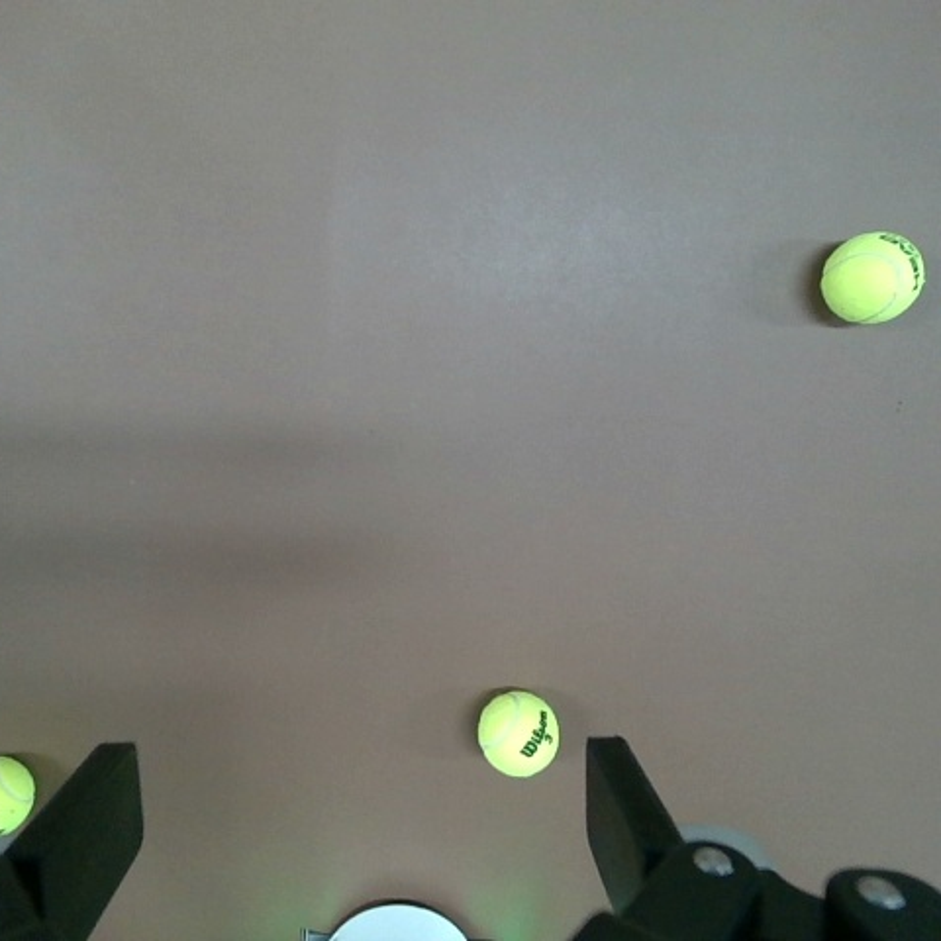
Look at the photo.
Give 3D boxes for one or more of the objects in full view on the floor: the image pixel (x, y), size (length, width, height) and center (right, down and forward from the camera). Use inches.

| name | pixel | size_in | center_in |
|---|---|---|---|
| yellow tennis ball | [875, 277] | [2.5, 2.3, 2.1] | [11.6, -5.7, 23.4] |
| yellow tennis ball | [518, 732] | [2.5, 2.4, 2.2] | [1.5, 8.6, 25.6] |

